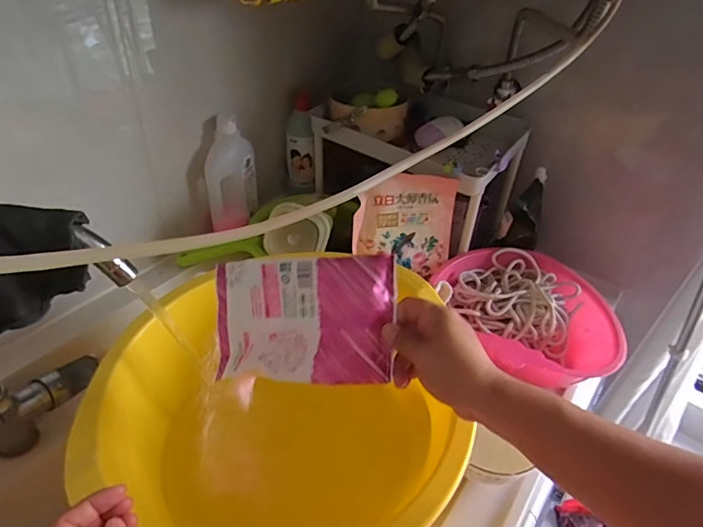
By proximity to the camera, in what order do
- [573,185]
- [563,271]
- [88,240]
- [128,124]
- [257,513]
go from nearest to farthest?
[88,240] < [257,513] < [128,124] < [563,271] < [573,185]

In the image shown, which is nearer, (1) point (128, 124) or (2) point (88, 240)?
(2) point (88, 240)

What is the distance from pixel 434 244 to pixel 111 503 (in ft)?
1.839

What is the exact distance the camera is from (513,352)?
0.615m

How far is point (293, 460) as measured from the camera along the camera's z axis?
21.19 inches

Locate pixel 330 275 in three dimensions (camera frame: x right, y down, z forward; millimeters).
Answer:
(-20, 11, 428)

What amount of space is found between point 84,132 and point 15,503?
453 mm

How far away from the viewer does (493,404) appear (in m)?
0.352

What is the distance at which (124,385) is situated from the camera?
1.622 ft

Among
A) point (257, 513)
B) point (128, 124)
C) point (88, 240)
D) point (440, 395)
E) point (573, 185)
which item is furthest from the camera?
point (573, 185)

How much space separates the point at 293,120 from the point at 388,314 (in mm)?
566

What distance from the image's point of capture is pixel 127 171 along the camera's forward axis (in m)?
0.665

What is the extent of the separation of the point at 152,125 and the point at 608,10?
58.3 cm

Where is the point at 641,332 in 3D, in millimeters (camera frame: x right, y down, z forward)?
(779, 186, 1257)

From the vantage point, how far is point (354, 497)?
1.745ft

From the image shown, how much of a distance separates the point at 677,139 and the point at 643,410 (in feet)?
2.595

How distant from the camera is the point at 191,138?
73.6 cm

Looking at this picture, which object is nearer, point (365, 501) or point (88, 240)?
point (88, 240)

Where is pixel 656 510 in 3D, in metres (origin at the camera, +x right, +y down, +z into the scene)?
(0.193, 0.157, 0.296)

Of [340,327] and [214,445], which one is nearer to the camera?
[340,327]

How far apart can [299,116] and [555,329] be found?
0.572 metres

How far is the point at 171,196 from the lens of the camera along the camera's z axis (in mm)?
739

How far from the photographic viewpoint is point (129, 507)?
33.8 cm
